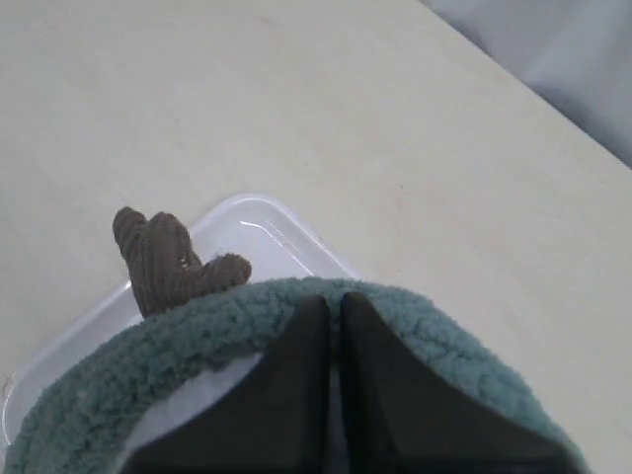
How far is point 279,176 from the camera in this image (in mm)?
323

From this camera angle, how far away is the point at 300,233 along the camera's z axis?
12.07 inches

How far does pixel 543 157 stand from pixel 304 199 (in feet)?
0.602

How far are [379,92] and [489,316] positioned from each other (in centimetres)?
17.5

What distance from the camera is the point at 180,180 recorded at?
312 mm

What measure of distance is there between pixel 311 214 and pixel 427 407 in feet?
0.824

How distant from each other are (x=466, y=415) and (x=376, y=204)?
26.5cm

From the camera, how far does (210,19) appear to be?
1.186 ft

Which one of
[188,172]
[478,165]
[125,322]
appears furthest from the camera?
[478,165]

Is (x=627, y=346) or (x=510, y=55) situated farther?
(x=510, y=55)

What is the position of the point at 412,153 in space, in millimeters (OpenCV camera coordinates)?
(69, -46, 346)

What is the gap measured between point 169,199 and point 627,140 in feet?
1.088

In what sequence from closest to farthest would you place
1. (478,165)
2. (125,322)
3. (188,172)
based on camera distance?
(125,322)
(188,172)
(478,165)

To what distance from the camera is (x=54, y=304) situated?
0.897 feet

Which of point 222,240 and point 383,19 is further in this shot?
point 383,19

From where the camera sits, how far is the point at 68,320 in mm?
271

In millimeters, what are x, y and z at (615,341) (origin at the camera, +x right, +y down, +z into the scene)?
(195, 80, 319)

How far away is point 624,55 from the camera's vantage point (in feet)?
1.067

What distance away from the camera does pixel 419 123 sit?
356 millimetres

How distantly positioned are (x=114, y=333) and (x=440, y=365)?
212 millimetres

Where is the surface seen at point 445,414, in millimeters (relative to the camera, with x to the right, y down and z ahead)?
(17, 26, 65)

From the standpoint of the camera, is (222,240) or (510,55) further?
(510,55)

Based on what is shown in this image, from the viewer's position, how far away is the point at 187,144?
1.056 feet
